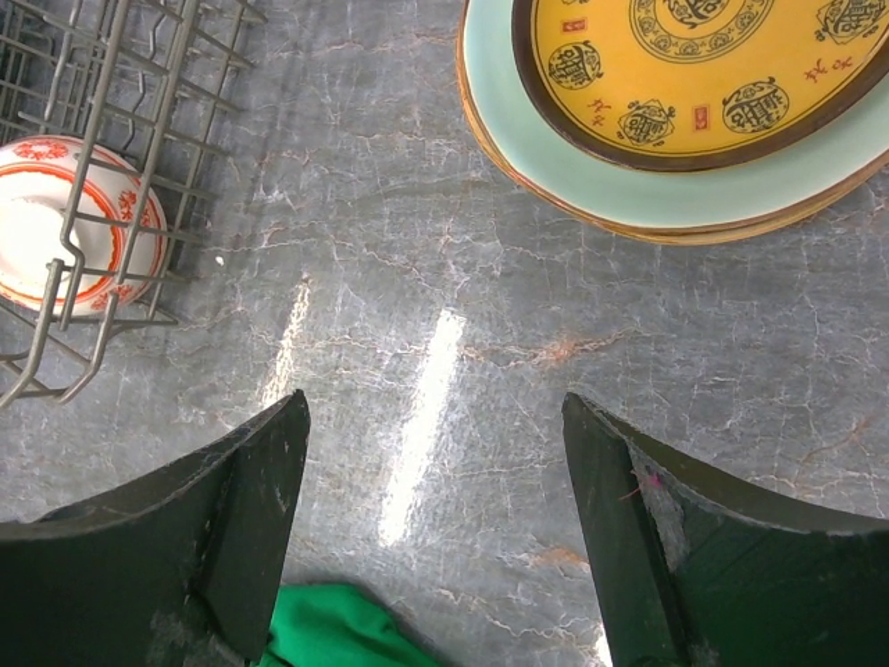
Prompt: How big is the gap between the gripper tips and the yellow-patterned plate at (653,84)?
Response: 17.4cm

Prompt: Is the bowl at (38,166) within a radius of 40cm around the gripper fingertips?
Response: yes

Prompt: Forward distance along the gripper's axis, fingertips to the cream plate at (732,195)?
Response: 9.3cm

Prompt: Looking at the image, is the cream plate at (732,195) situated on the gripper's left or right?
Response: right

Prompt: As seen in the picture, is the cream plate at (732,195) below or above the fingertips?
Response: above

